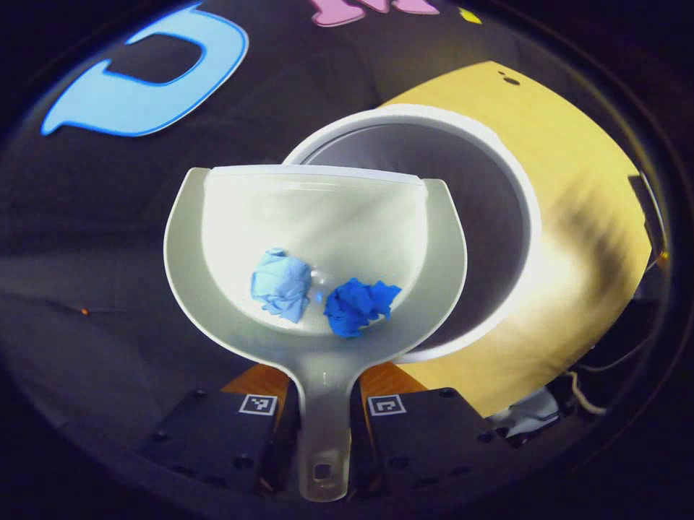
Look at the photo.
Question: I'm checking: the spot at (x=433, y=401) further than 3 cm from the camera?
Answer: Yes.

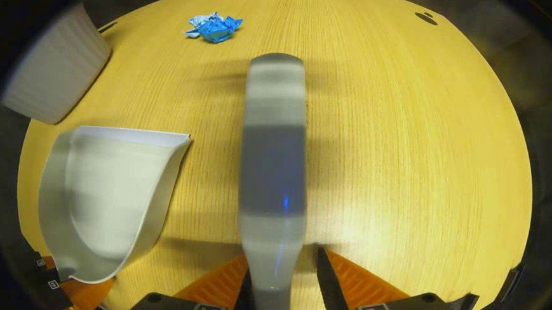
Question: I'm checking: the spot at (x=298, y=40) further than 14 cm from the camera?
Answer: Yes.

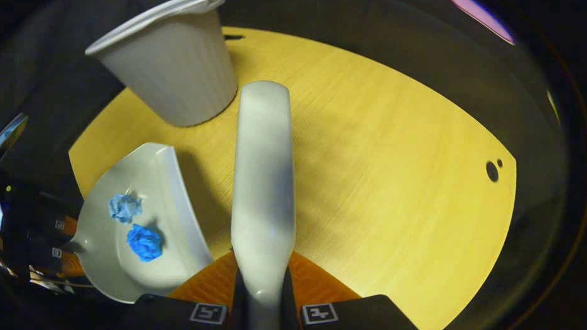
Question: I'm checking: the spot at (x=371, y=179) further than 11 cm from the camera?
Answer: Yes.

